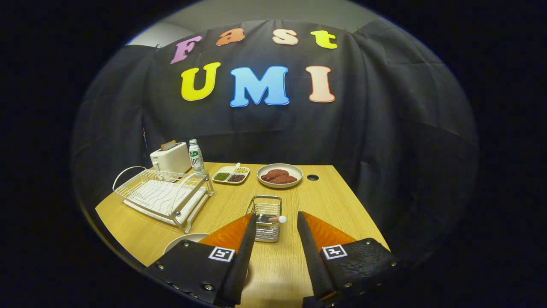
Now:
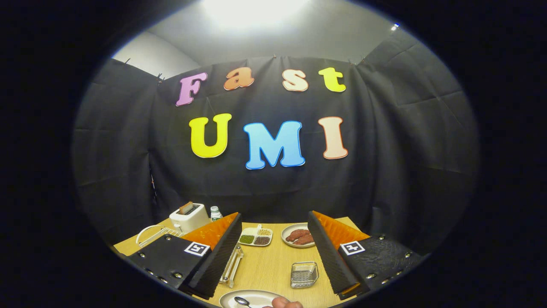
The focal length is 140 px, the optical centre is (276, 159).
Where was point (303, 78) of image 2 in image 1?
[294, 35]
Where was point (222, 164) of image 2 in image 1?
[208, 105]
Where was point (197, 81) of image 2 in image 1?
[192, 42]
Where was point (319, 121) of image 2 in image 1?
[307, 69]
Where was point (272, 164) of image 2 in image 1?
[256, 102]
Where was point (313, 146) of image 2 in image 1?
[299, 88]
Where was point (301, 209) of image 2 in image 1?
[283, 149]
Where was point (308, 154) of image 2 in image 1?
[293, 95]
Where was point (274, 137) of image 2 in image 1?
[259, 79]
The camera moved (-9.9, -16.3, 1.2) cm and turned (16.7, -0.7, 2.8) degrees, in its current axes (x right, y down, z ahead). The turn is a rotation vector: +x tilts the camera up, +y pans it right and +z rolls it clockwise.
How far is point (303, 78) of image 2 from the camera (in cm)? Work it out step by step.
In image 1: (294, 35)
Lens distortion: too large to triangulate
Depth ≈ 81.5 cm
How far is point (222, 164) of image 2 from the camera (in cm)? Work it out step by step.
In image 1: (208, 105)
Lens distortion: too large to triangulate
Depth ≈ 80.3 cm
